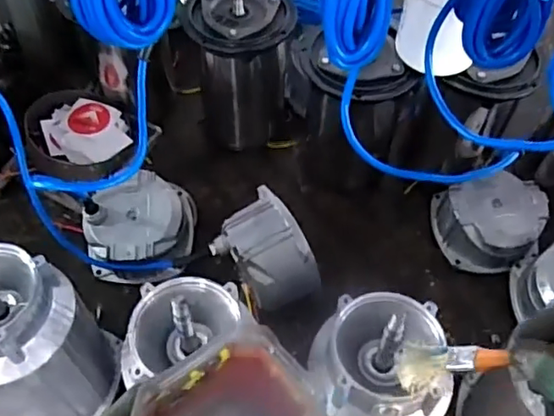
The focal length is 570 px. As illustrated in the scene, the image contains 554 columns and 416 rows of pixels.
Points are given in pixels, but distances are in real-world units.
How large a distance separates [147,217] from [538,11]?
459 mm

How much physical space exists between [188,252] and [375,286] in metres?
0.281

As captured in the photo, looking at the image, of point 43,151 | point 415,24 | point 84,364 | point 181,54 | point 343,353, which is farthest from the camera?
point 181,54

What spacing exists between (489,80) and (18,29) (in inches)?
26.65

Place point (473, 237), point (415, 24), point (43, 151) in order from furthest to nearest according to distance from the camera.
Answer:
point (43, 151), point (473, 237), point (415, 24)

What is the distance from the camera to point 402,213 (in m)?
0.819

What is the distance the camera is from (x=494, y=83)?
2.160 ft

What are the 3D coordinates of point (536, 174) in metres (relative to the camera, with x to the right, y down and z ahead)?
(0.359, -0.047, 0.787)

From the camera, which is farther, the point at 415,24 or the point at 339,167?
the point at 339,167

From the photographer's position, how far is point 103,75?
0.798 meters

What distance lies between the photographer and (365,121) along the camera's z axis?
2.401 ft

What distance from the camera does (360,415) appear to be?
44.7 centimetres

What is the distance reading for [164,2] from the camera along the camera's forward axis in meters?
0.494

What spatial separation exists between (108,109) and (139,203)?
191 millimetres

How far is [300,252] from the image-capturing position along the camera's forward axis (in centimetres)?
60.8

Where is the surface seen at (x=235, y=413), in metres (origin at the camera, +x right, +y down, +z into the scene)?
(-0.027, 0.132, 0.365)

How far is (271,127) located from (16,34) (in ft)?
1.367

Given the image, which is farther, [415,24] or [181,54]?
[181,54]

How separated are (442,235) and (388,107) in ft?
0.596

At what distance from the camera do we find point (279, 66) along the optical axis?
76.0cm

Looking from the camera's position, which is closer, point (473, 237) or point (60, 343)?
point (60, 343)

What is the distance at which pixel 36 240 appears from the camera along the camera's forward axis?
0.742m

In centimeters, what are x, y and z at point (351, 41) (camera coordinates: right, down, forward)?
(6.2, -13.9, 46.9)
